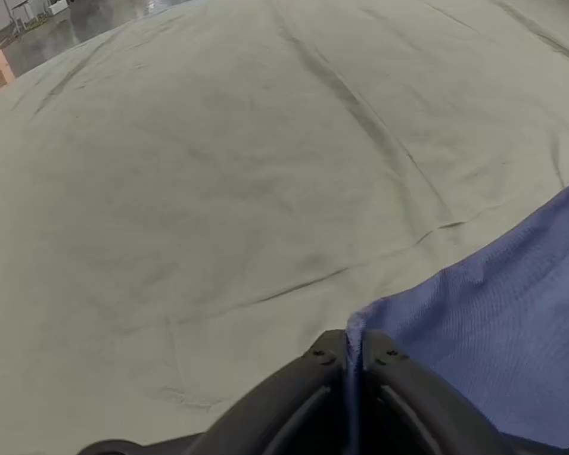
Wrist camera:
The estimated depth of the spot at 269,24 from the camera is 19.5 in.
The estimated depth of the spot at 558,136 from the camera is 9.6 in.
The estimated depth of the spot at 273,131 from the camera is 12.3 in.
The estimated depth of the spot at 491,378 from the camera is 5.5 in.
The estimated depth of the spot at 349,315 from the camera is 7.7 in.
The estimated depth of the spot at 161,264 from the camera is 9.6 in.
